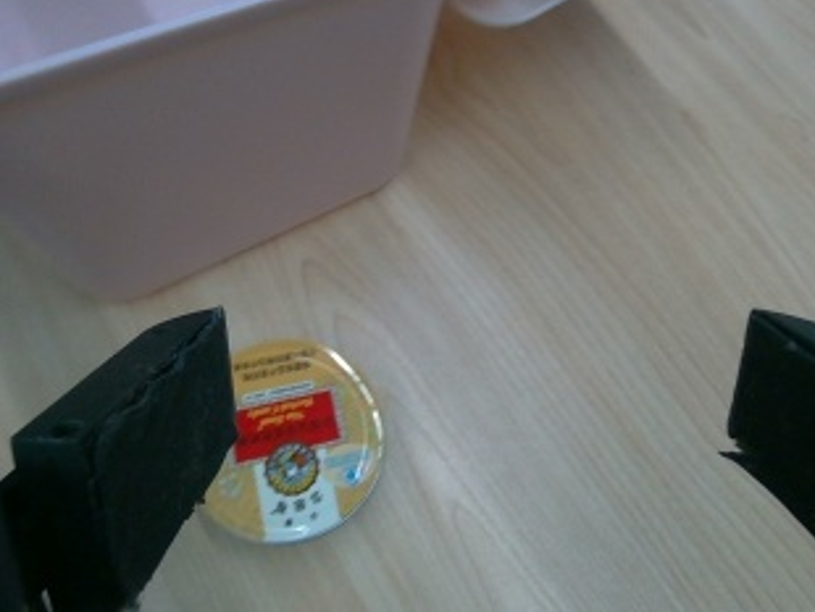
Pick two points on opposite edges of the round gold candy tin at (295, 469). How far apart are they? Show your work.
True size: about 6.8 cm
Opposite edges: (281, 543), (319, 344)
Apparent size = sqrt((319 - 281)^2 + (543 - 344)^2) = 203 px
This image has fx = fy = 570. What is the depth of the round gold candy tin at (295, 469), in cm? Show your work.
Distance from the camera = focal length * true size / apparent size = 570 * 6.8 / 203 = 19.1 cm
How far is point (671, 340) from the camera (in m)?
0.264
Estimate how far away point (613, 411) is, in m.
0.246
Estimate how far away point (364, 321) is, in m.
0.242
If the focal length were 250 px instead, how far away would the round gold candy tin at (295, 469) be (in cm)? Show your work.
Distance from the camera = focal length * true size / apparent size = 250 * 6.8 / 203 = 8.4 cm
